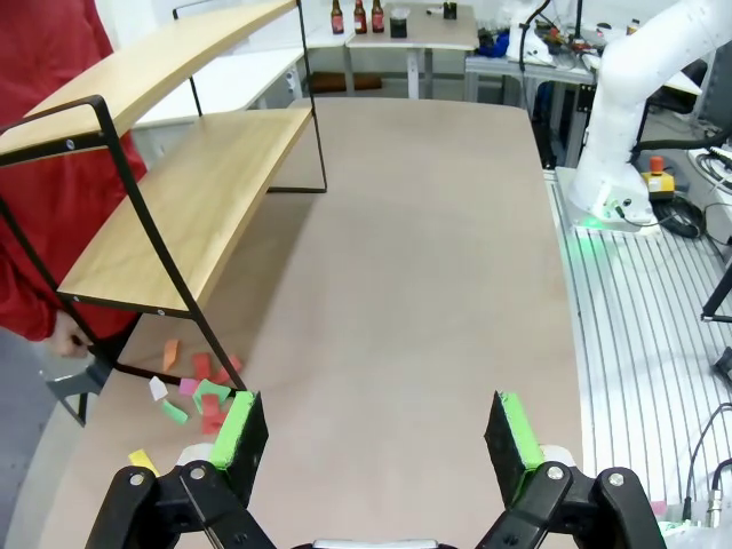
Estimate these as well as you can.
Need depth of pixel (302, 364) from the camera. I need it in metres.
~0.486 metres
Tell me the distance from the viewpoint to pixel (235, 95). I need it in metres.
~1.103 metres
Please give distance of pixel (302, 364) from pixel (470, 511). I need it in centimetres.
~25.5 centimetres
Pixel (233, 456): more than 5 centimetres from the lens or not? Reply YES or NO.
YES
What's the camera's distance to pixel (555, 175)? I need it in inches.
~37.9 inches
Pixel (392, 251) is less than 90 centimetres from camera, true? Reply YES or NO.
YES
